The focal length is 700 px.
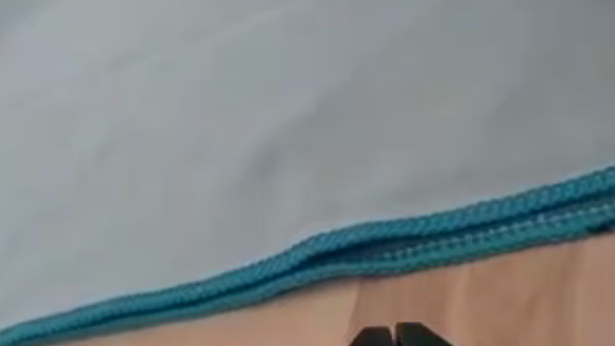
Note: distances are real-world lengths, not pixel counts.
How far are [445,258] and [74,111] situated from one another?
0.154 meters

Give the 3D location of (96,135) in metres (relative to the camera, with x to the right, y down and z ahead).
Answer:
(-0.069, -0.012, 0.235)

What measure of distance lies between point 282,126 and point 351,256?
0.052 m

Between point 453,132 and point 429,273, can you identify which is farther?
point 453,132

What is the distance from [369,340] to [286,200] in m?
0.087

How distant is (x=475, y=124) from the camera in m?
0.170

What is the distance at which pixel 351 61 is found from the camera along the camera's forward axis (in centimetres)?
20.3

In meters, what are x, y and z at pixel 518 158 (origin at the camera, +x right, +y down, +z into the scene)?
(0.048, -0.003, 0.158)

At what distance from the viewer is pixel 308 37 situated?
218 mm

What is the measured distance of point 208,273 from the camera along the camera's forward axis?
0.177 metres

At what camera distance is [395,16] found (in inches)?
8.13

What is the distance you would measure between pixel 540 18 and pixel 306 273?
3.51 inches

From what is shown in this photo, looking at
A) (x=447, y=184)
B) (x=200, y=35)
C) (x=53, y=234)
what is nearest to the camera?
(x=447, y=184)

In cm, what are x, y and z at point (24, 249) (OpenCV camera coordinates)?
(-8.6, 2.4, 21.4)

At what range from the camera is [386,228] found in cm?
16.0

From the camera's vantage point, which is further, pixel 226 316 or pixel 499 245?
pixel 226 316

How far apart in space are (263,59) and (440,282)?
0.102 meters

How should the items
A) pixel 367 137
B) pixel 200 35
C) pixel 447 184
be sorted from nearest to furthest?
pixel 447 184
pixel 367 137
pixel 200 35

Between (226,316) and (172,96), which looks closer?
(226,316)

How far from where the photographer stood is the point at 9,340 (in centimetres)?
19.0

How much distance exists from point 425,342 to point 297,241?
7.8 centimetres

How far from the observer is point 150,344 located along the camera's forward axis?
0.560 ft

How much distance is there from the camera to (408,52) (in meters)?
0.195
